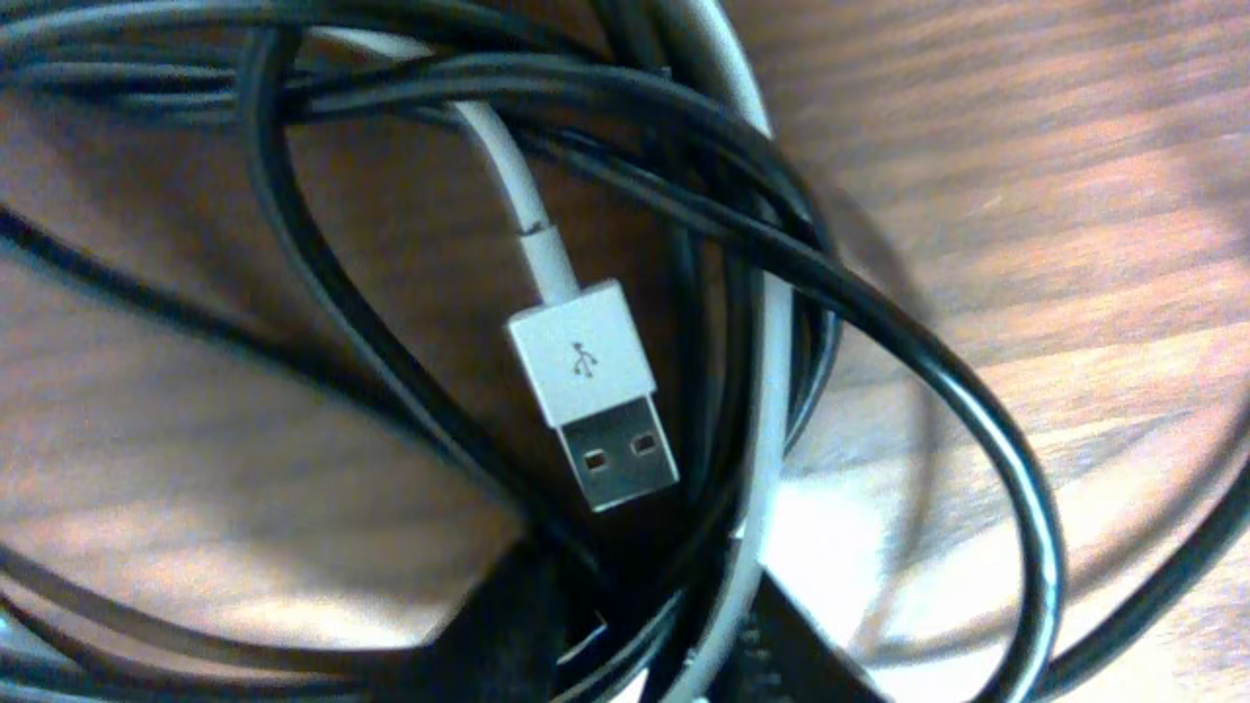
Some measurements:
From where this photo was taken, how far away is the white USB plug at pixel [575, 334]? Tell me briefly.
Around 73 millimeters.

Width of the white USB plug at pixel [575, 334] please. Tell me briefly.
I'd say 14 millimeters.

